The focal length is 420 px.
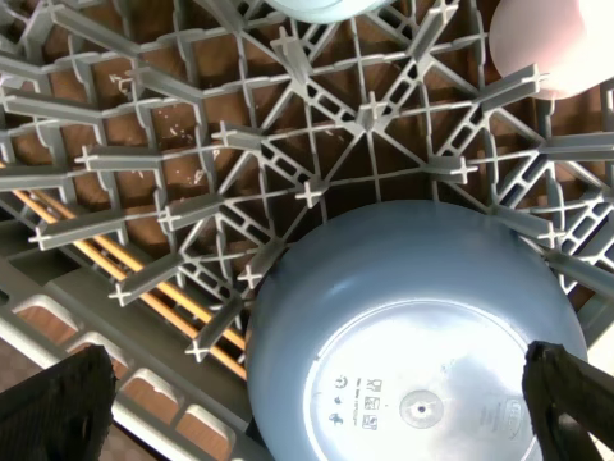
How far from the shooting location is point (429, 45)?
22.7 cm

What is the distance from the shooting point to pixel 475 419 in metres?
0.209

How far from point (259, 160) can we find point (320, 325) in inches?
5.12

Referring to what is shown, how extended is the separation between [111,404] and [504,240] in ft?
0.640

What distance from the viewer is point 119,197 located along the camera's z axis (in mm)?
308

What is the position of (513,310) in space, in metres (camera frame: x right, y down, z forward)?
(0.097, 0.038, 0.194)

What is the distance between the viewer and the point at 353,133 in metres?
0.275

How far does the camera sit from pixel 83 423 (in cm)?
8.8

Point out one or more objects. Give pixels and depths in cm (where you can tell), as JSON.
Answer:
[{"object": "white cup", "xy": [569, 46], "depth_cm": 18.4}, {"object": "light-blue bowl", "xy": [314, 7]}]

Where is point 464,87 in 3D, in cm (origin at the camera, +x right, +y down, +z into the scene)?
(10.2, -9.2, 26.5)

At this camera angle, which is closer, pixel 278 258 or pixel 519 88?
pixel 519 88

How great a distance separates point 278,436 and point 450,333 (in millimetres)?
106

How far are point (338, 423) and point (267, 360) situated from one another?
0.156 ft

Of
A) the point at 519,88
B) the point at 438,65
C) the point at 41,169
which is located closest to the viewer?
the point at 519,88

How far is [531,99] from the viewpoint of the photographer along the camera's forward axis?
0.876 ft

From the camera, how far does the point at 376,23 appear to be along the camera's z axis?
10.27 inches

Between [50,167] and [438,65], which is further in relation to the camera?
[50,167]

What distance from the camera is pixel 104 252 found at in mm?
302
